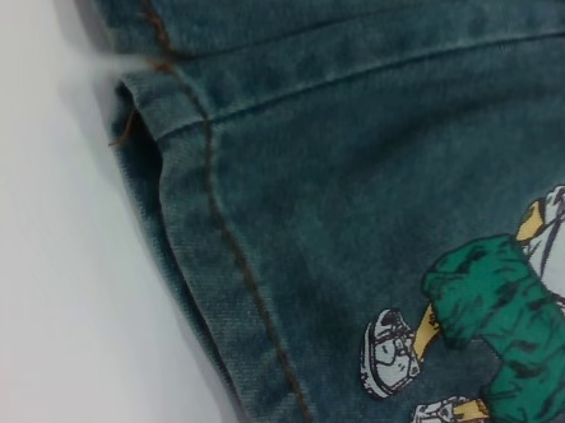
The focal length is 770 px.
### Which lies at the greater depth: the point at x=12, y=379 or the point at x=314, y=18?
[1] the point at x=314, y=18
[2] the point at x=12, y=379
[1] the point at x=314, y=18

### What is the depth value of the point at x=44, y=80?
[1] 194 millimeters
[2] 138 millimeters
[1] 194 millimeters

### Depth estimate for the point at x=241, y=282, please.
[1] 298 millimeters
[2] 204 millimeters
[2] 204 millimeters

### What distance separates the point at x=5, y=182 from the camera?
[1] 184 millimeters
[2] 96 millimeters
[3] 50 millimeters
[4] 353 millimeters
[1] 184 millimeters

